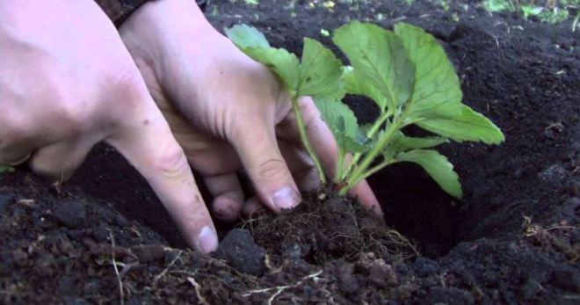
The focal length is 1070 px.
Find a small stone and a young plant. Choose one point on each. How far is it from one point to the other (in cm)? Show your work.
Small stone: pixel (242, 252), depth ≈ 52.6 cm
Young plant: pixel (395, 92), depth ≈ 57.4 cm
Gap across the image ≈ 11.3 cm
Depth gap = 57.4 - 52.6 = 4.8 cm
Distance = sqrt(gap across the image^2 + depth gap^2) = sqrt(11.3^2 + 4.8^2) = 12.3 cm
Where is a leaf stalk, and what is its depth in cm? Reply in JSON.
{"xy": [307, 141], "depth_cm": 62.9}
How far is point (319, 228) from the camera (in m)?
0.599
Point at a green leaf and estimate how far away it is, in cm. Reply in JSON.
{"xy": [430, 76], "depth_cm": 55.0}
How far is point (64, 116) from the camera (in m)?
0.559
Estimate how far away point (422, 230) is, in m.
0.735
